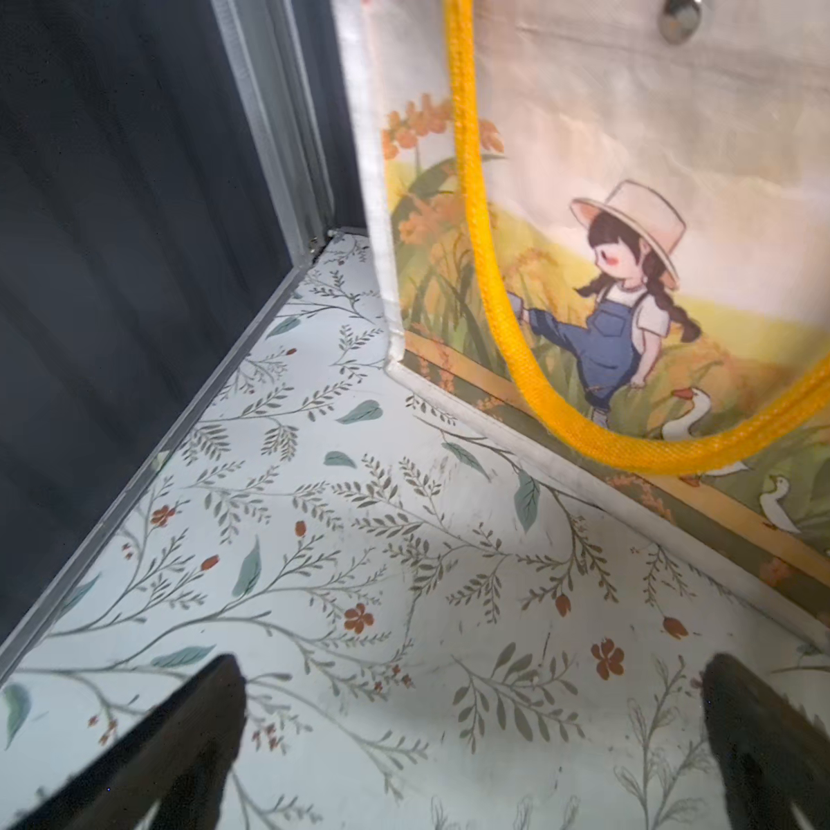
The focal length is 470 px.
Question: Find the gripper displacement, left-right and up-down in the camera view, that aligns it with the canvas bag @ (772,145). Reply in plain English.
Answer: Adjust 3.4 inches to the right and 3.6 inches up.

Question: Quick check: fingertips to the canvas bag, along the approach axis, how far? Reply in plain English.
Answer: 3.5 inches more.

